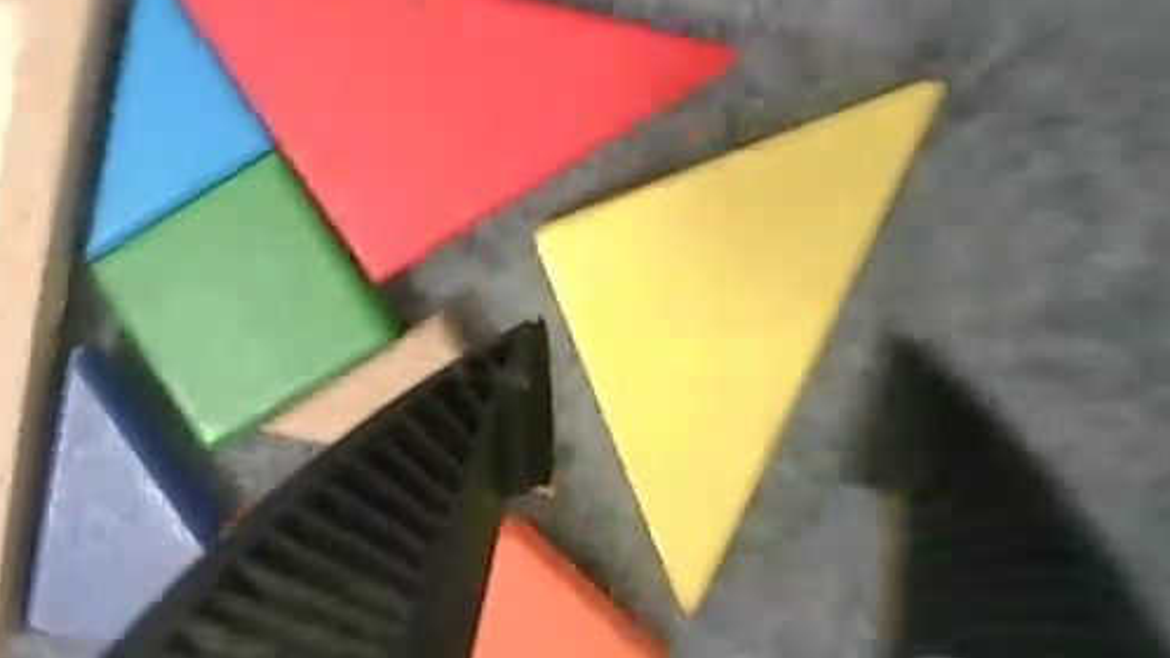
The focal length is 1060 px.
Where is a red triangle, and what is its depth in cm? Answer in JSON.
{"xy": [421, 95], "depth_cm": 17.0}
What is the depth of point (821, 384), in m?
0.184
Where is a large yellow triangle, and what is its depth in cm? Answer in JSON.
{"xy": [698, 283], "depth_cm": 17.5}
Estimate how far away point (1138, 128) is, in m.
0.178
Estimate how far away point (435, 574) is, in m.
0.089
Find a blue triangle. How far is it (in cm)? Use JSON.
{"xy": [130, 518], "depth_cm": 17.4}
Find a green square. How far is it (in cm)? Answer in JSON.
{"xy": [240, 294], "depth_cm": 17.1}
